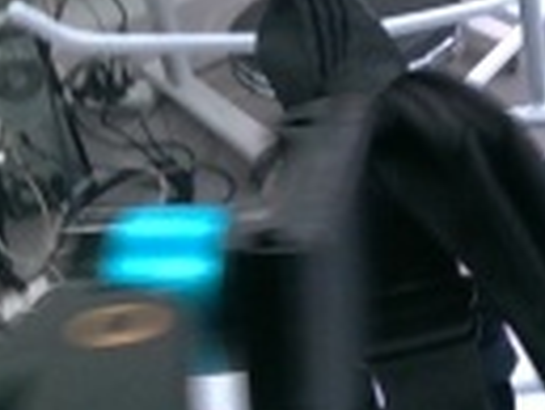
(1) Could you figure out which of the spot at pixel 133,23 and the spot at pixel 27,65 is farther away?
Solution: the spot at pixel 133,23
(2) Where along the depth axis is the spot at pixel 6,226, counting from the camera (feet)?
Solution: 5.4 ft
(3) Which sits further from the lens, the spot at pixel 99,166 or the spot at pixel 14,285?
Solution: the spot at pixel 99,166
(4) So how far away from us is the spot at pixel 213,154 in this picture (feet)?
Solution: 5.9 ft
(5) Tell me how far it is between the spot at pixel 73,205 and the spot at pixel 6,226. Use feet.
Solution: 0.4 ft
